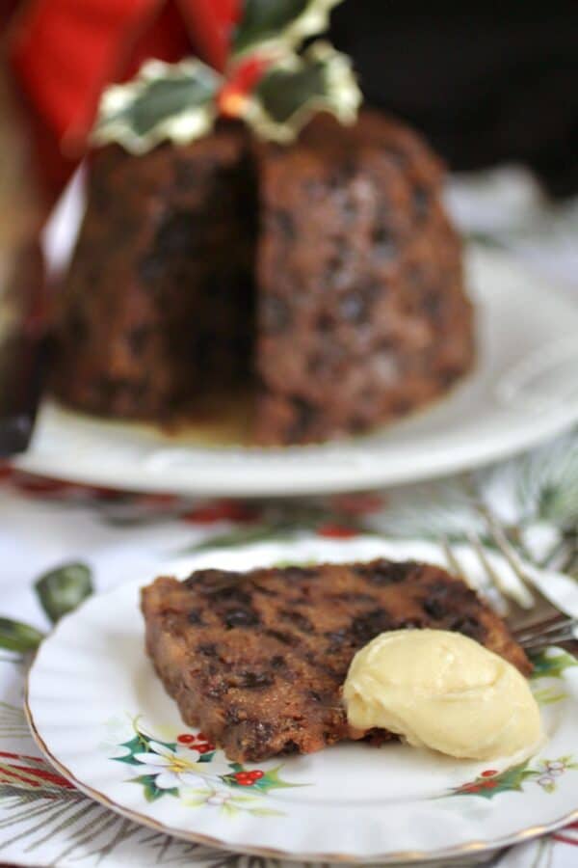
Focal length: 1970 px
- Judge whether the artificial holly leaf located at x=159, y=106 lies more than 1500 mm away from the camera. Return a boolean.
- false
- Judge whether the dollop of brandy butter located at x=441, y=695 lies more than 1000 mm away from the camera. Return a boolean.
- false
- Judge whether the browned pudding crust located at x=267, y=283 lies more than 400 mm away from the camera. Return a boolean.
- true
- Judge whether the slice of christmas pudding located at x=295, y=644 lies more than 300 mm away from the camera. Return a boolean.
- true
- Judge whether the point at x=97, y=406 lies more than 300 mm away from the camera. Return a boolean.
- true
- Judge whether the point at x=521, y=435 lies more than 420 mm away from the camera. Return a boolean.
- true
